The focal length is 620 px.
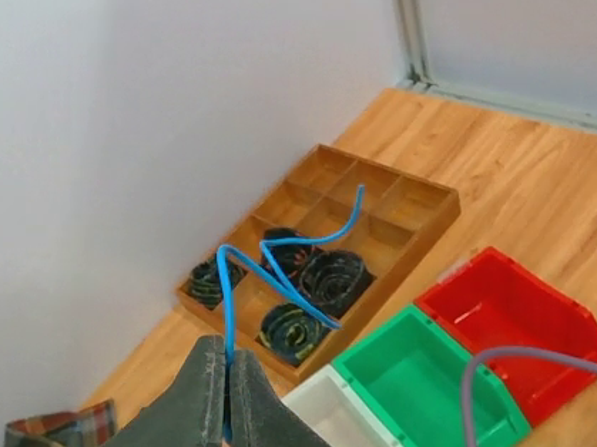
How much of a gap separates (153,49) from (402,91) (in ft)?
1.696

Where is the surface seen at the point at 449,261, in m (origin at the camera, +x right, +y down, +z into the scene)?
(0.203, 0.053, 0.864)

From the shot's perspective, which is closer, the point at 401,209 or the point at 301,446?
the point at 301,446

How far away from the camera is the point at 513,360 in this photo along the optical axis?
734 millimetres

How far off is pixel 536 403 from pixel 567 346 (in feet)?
0.331

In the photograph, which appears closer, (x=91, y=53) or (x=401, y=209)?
(x=91, y=53)

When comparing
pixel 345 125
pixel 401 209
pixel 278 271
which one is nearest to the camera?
pixel 278 271

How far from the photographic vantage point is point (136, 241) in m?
0.846

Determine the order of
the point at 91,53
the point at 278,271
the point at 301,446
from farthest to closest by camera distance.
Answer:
the point at 278,271, the point at 91,53, the point at 301,446

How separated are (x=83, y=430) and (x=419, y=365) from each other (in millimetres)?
468

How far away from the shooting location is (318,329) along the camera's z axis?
2.571 feet

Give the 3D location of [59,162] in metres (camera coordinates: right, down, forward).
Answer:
(-0.288, -0.073, 0.722)

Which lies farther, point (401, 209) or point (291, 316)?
point (401, 209)

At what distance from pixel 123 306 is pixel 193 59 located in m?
0.358

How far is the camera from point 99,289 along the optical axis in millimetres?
824

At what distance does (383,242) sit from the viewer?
90.0 centimetres

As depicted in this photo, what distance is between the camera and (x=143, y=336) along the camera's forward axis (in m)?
0.913

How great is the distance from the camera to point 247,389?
107 millimetres

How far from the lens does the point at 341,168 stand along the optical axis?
39.66 inches

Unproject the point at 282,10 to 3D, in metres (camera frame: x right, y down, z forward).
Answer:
(-0.025, -0.304, 0.912)

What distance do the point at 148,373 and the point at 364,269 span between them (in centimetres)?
34.6

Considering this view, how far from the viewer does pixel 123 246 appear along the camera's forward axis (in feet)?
2.732

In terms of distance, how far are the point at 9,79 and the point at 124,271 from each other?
0.308 meters
